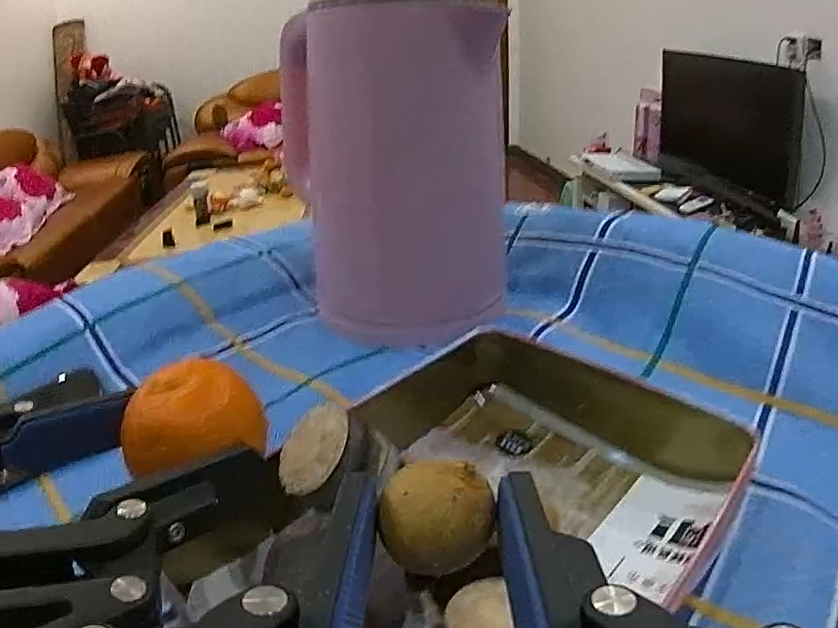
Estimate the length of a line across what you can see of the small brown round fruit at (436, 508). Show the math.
Actual size ≈ 2.5 cm
Opposite edges: (436, 460), (436, 575)
Apparent size = 575 - 460 = 115 px
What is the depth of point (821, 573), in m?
0.192
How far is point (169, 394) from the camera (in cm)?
15.5
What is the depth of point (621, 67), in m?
2.563
